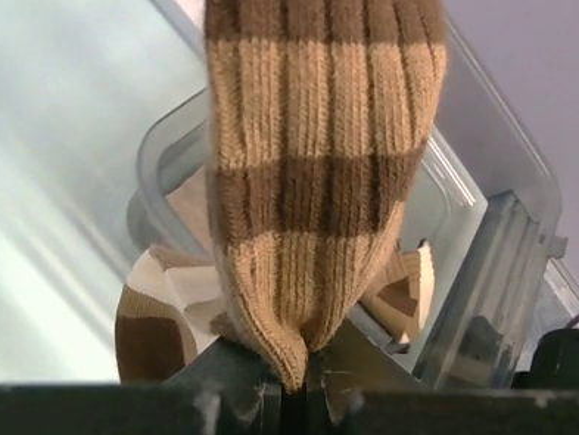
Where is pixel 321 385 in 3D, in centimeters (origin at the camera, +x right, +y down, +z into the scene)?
(0.4, 2.2, 7.7)

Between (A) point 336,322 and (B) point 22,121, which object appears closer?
(A) point 336,322

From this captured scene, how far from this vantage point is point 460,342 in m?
0.559

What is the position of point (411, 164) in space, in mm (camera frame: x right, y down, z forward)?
(18, -8, 84)

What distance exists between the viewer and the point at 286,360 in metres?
0.087

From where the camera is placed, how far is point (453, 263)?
59.8 cm

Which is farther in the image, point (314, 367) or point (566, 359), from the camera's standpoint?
point (566, 359)

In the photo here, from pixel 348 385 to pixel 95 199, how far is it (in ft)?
1.057

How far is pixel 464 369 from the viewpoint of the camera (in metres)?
0.550

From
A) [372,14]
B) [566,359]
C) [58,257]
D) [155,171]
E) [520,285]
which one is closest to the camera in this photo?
[372,14]

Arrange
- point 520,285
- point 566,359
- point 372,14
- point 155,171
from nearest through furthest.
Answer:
point 372,14 → point 155,171 → point 566,359 → point 520,285

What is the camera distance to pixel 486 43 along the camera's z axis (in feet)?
2.068

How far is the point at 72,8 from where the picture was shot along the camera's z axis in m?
0.407

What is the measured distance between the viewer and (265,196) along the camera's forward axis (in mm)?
80

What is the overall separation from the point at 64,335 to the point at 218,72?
0.965 ft

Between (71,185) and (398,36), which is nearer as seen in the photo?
(398,36)

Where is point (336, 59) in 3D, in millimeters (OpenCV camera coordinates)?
(6, -21, 77)

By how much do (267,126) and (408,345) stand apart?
41.9 cm

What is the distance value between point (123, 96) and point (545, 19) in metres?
0.439

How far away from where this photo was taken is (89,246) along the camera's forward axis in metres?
0.357

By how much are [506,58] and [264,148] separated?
0.626 metres

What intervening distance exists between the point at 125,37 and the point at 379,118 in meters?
0.391

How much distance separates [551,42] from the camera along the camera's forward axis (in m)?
0.597
